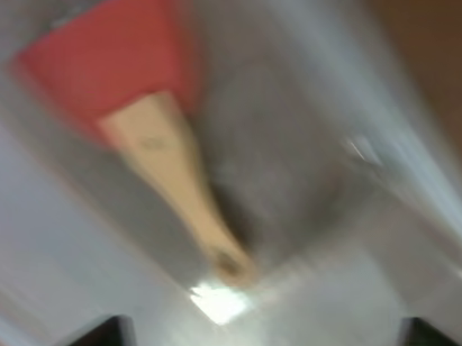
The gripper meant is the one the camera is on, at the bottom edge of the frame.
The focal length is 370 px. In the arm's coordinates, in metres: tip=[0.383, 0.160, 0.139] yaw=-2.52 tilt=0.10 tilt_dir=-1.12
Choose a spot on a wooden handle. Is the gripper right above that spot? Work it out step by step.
Wooden handle: pixel (146, 127)
Going straight down, the gripper lands at: (259, 178)
Error right in the picture: about -0.064 m
Error up in the picture: about 0.035 m
Picture right, in the arm's axes = (cos(yaw), sin(yaw)) = (cos(-2.52), sin(-2.52)) = (-0.813, -0.582)
Picture up, in the arm's axes = (-sin(yaw), cos(yaw)) = (0.582, -0.813)
Move = error right * picture right + error up * picture up = -0.064 * (-0.813, -0.582) + 0.035 * (0.582, -0.813) = (0.072, 0.009) m
Target = tip + move = (0.383, 0.160) + (0.072, 0.009) = (0.455, 0.169) m
Length of the move = sqrt(0.072^2 + 0.009^2) = 0.073 m
Lined up (within 0.02 m)? 0.073 >= 0.02, so no
